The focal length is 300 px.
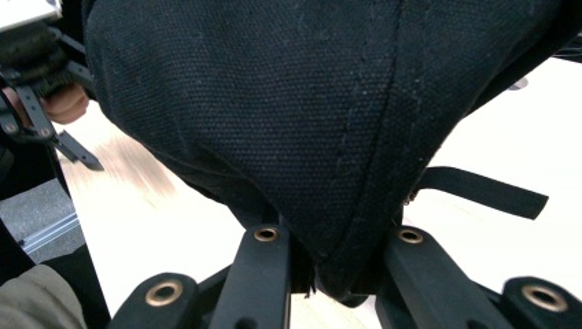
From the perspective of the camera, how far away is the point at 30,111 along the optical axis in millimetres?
249

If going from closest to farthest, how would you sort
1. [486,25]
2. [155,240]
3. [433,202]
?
[486,25] → [433,202] → [155,240]

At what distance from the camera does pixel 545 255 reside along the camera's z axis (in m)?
0.23

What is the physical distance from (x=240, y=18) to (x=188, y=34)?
1.2 centimetres

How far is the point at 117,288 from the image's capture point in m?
0.28

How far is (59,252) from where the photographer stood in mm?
1127

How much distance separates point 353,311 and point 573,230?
0.629 feet

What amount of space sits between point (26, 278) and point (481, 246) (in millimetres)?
511

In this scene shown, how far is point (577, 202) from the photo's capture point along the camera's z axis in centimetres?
25.7

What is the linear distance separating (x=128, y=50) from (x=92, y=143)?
1.508 ft

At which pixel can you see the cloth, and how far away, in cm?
(323, 124), 5.6 cm

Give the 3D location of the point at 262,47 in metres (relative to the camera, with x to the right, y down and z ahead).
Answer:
(-0.005, -0.024, 0.060)

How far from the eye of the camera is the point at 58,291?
363 mm

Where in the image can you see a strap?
(481,189)

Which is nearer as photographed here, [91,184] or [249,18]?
[249,18]

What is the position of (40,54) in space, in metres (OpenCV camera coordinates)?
(-0.219, -0.098, 0.260)

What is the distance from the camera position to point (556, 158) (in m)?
0.29

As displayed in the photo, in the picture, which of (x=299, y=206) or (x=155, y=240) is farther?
(x=155, y=240)

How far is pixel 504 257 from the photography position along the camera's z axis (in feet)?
0.78
